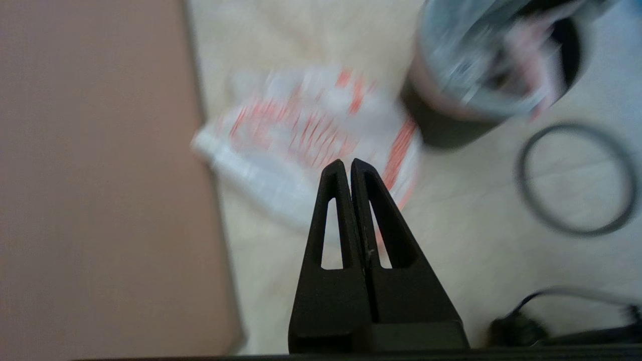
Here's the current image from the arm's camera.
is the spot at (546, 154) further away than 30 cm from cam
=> Yes
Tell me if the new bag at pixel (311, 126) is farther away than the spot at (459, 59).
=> Yes
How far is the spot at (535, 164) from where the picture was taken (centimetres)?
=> Roughly 74.6 cm
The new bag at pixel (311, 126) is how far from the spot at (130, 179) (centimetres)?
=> Roughly 34.8 cm
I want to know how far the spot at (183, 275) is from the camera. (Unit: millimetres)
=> Roughly 475 mm
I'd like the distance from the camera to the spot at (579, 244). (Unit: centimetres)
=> Roughly 70.6 cm
